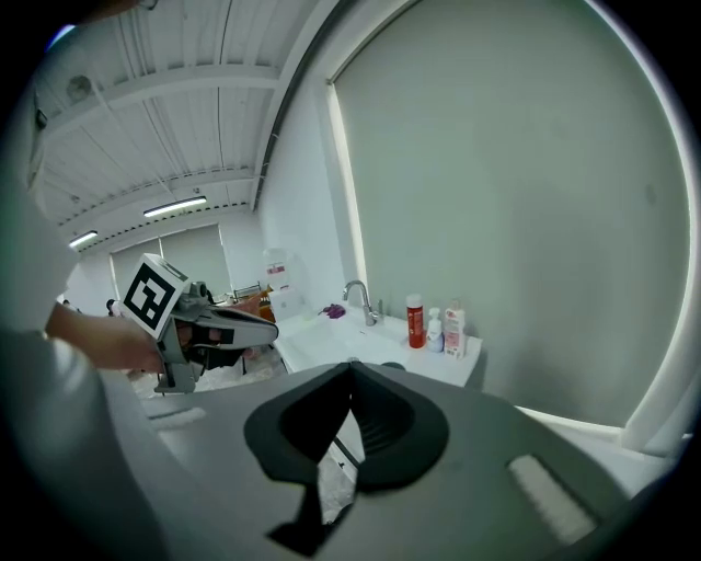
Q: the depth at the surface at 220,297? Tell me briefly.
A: The surface at 220,297 is at a depth of 3.76 metres.
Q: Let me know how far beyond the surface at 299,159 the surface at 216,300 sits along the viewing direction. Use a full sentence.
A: The depth gap between the surface at 299,159 and the farther surface at 216,300 is 2.51 metres.
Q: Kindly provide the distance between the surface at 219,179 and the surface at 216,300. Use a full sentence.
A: The segment joining the surface at 219,179 and the surface at 216,300 has a length of 3.09 metres.
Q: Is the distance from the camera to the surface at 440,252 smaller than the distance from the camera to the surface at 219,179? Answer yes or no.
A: Yes
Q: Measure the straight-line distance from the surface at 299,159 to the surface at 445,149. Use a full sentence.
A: Going straight from the surface at 299,159 to the surface at 445,149 covers 1.18 metres.
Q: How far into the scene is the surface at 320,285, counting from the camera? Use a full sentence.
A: The surface at 320,285 has a depth from the camera of 1.39 metres.
